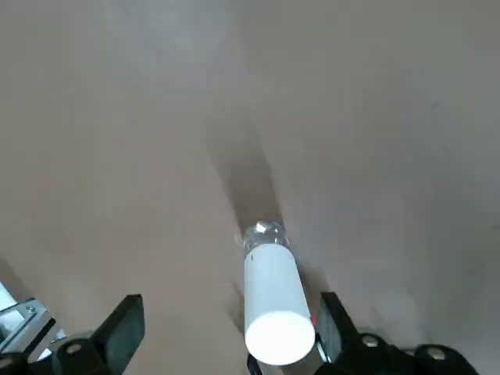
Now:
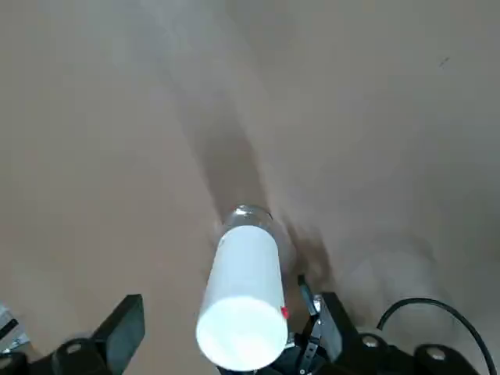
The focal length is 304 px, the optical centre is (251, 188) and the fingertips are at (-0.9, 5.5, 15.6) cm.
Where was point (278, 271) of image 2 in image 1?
[300, 284]
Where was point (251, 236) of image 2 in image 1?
[275, 253]
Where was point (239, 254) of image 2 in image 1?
[270, 271]
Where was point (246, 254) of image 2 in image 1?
[276, 271]
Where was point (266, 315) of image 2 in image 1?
[299, 324]
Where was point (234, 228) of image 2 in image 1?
[259, 245]
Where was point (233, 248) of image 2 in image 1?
[264, 266]
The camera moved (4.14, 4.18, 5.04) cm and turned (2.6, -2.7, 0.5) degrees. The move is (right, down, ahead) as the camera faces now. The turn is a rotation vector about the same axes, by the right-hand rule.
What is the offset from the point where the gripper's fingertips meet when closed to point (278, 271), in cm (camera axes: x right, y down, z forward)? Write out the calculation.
In image 1: (300, 284)
Lens distortion: small
Corrected for the turn = (300, 284) rotated by (-2.6, 2.7, -0.5) degrees = (317, 300)
Disparity in x = 317 - 278 = 39 px
Pixels from centre = 317 - 251 = 66 px
Depth = (focal length * move right - pixels from centre * move ahead) / disparity = (304 * 4.14 - 66 * 5.04) / 39 = (1258.56 - 332.64) / 39 = 925.92 / 39 = 23.7 cm
Right of the camera = (x - centre x) * depth / focal length = (278 - 251) * 23.7 / 304 = 2.1 cm
Down from the camera = (y - centre y) * depth / focal length = (271 - 188) * 23.7 / 304 = 6.5 cm
Offset = (right, down, depth) - fingertips = (2.1, 6.5, 23.7) - (-0.9, 5.5, 15.6) = (3.0, 1.0, 8.1) cm
Would the fingertips close on that exact spot? no
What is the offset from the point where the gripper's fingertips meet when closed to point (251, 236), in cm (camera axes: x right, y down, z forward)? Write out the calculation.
In image 1: (275, 253)
Lens distortion: small
Corrected for the turn = (275, 253) rotated by (-2.6, 2.7, -0.5) degrees = (290, 268)
Disparity in x = 290 - 251 = 39 px
Pixels from centre = 290 - 251 = 39 px
Depth = (focal length * move right - pixels from centre * move ahead) / disparity = (304 * 4.14 - 39 * 5.04) / 39 = (1258.56 - 196.56) / 39 = 1062 / 39 = 27.2 cm
Right of the camera = (x - centre x) * depth / focal length = (251 - 251) * 27.2 / 304 = 0.0 cm
Down from the camera = (y - centre y) * depth / focal length = (236 - 188) * 27.2 / 304 = 4.3 cm
Offset = (right, down, depth) - fingertips = (0.0, 4.3, 27.2) - (-0.9, 5.5, 15.6) = (0.9, -1.2, 11.6) cm
Would the fingertips close on that exact spot? no
